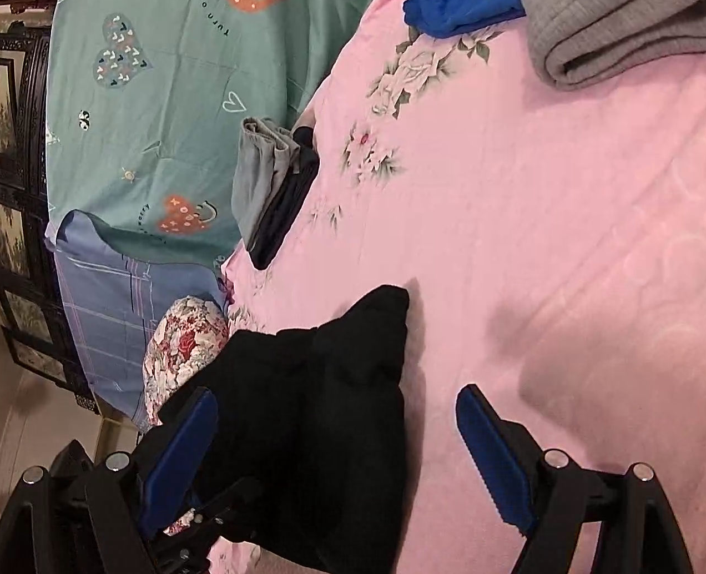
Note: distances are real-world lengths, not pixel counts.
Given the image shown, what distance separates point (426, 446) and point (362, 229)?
0.226 m

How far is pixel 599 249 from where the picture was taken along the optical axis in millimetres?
111

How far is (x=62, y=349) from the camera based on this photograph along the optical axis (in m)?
1.396

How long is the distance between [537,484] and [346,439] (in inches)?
4.79

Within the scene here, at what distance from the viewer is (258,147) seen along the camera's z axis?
1.646 ft

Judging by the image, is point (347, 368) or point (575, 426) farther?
point (347, 368)

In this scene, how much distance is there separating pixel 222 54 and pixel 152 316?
874 mm

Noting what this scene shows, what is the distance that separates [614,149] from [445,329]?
0.131 meters

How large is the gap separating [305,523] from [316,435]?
56 mm

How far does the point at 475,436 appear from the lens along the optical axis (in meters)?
0.094

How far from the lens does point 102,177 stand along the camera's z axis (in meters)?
0.635

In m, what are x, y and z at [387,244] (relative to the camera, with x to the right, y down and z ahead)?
(0.029, -0.036, 0.284)

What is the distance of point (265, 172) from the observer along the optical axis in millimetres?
509

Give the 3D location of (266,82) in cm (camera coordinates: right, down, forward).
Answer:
(-15.4, -37.8, 53.6)

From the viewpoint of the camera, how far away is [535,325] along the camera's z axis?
0.429ft

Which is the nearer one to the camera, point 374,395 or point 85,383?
point 374,395

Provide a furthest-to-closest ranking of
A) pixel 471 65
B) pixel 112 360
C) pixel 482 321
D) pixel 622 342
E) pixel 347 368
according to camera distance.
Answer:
pixel 112 360
pixel 471 65
pixel 347 368
pixel 482 321
pixel 622 342

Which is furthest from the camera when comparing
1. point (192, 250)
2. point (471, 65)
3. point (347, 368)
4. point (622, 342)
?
point (192, 250)

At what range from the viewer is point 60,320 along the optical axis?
1183mm

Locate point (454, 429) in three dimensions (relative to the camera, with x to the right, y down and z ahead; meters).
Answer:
(0.050, 0.068, 0.149)

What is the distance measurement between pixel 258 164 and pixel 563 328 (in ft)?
1.712

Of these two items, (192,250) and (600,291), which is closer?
(600,291)

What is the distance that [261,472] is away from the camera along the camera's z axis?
0.177 m
